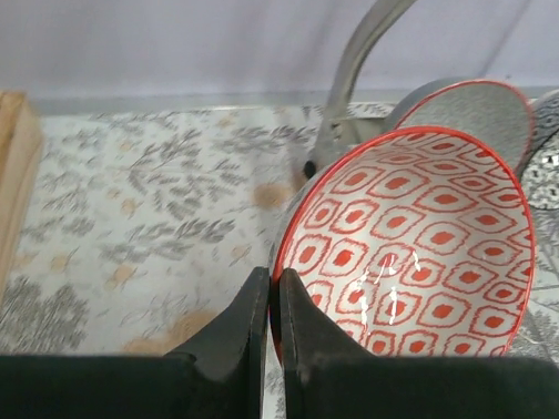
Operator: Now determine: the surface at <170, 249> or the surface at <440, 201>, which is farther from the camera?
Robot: surface at <170, 249>
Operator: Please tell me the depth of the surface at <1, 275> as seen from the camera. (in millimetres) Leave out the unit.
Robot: 297
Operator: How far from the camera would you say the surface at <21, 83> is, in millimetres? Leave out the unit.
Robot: 403
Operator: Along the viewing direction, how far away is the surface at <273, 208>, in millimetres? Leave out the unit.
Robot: 377
